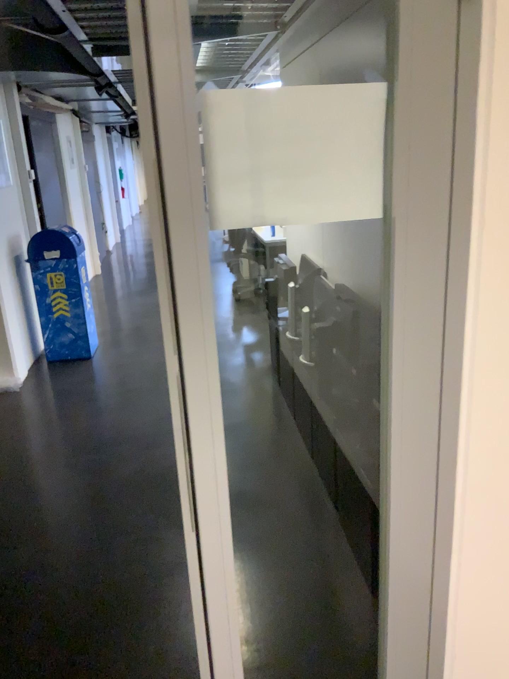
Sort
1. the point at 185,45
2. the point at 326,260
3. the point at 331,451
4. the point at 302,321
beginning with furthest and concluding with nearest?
the point at 302,321 → the point at 326,260 → the point at 331,451 → the point at 185,45

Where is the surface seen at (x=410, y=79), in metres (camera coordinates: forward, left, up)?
(0.87, -0.24, 0.39)

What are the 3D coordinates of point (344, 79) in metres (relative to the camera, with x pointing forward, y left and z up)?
(2.64, -0.42, 1.17)

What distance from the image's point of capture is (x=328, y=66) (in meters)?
2.80

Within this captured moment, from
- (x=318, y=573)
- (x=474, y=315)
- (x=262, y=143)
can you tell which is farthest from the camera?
(x=318, y=573)

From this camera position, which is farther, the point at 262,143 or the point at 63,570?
the point at 63,570

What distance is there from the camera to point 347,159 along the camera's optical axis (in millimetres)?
947

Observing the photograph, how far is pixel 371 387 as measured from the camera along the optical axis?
2311mm

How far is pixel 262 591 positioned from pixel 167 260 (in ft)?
5.33

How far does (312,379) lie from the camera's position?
3.03 m

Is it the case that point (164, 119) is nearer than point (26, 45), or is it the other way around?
point (164, 119)

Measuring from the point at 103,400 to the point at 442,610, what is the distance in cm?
303

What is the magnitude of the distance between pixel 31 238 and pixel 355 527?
3.46m

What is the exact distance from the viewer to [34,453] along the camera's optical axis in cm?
321

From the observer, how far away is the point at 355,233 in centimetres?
266

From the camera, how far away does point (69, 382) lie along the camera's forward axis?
167 inches

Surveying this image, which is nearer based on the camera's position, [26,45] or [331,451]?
[331,451]

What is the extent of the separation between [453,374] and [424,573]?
435mm

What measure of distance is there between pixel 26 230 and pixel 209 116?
419 centimetres

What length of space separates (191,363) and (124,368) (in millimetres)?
3593

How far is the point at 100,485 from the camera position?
9.35 feet

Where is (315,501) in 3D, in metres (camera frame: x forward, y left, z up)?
(2.65, -0.29, -0.79)

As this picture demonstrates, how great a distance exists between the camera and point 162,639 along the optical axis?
1933 millimetres
